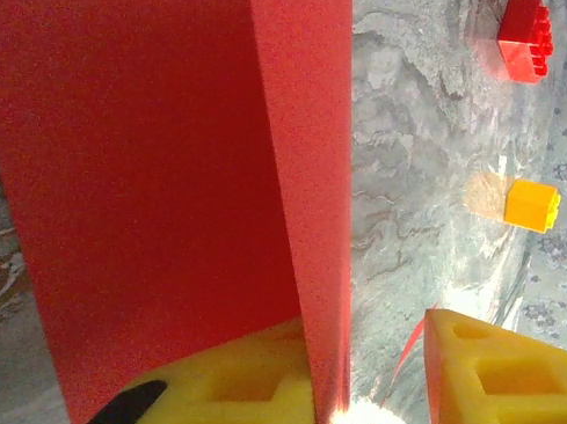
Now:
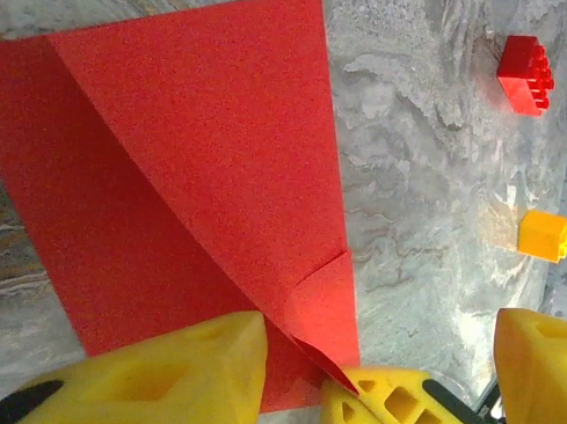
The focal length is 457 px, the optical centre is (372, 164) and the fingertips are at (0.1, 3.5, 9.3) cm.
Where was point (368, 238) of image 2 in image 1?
[370, 222]
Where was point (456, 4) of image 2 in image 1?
out of view
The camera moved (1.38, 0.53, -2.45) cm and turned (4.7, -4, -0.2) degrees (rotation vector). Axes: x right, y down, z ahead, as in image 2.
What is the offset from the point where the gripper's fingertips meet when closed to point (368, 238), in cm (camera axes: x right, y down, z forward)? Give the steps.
Match in image 1: (370, 222)
Lens distortion: small
Without the rotation = (370, 222) rotated by (-4.7, 4, 0.2) degrees = (402, 261)
Parallax in x = 402 - 368 = 34 px
Pixels from centre = 402 - 372 = 30 px
Depth = (focal length × move right - pixels from centre × move ahead) / parallax = (457 × 1.38 - 30 × (-2.45)) / 34 = (630.66 - (-73.5)) / 34 = 704.16 / 34 = 20.7 cm
Right of the camera = (x - centre x) × depth / focal length = (368 - 372) × 20.7 / 457 = -0.2 cm
Down from the camera = (y - centre y) × depth / focal length = (238 - 164) × 20.7 / 457 = 3.4 cm
Offset = (right, down, depth) - fingertips = (-0.2, 3.4, 20.7) - (0.1, 3.5, 9.3) = (-0.3, -0.1, 11.4) cm
If I closed now, would that point be between the fingertips? no
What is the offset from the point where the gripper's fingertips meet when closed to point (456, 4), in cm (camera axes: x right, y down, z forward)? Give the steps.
Match in image 1: out of view, so can't triangulate
Depth ≈ 23.7 cm
Right of the camera = (x - centre x) × depth / focal length = (456 - 372) × 23.7 / 457 = 4.4 cm
Down from the camera = (y - centre y) × depth / focal length = (4 - 164) × 23.7 / 457 = -8.3 cm
Offset = (right, down, depth) - fingertips = (4.4, -8.3, 23.7) - (0.1, 3.5, 9.3) = (4.3, -11.8, 14.4) cm
If I closed now, would that point be between the fingertips? no
